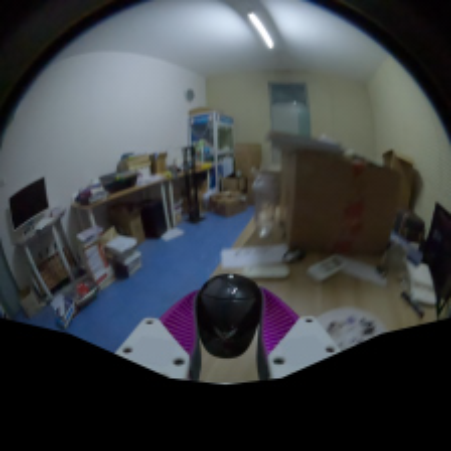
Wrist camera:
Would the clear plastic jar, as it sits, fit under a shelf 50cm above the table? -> yes
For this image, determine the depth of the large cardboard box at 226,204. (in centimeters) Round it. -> 274cm
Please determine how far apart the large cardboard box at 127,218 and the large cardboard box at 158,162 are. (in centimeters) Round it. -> 96cm
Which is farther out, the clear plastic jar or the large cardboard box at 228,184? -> the large cardboard box
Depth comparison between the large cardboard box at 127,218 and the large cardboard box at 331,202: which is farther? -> the large cardboard box at 127,218
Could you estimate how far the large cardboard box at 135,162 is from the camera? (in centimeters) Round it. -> 203cm
